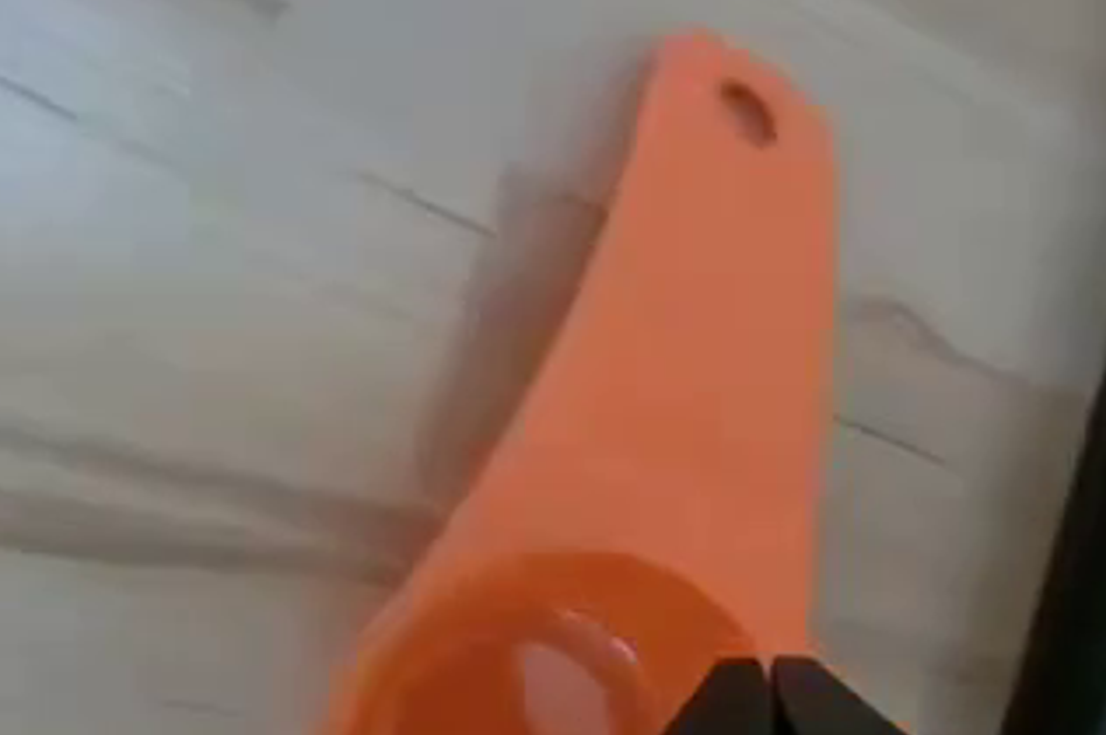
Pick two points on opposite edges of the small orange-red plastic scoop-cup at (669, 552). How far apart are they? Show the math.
Real size ≈ 4.7 cm
Edge pixels: (486, 460), (808, 623)
Apparent size = √((808 − 486)² + (623 − 460)²) = 361 px
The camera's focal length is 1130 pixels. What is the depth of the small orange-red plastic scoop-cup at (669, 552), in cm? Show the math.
Depth = focal length × real size ÷ apparent size = 1130 × 4.7 ÷ 361 = 14.7 cm
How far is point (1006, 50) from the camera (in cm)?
17.7
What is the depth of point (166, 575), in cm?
13.7
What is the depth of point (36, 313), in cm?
12.8
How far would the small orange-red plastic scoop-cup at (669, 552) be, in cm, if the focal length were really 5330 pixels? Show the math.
Depth = focal length × real size ÷ apparent size = 5330 × 4.7 ÷ 361 = 69.4 cm
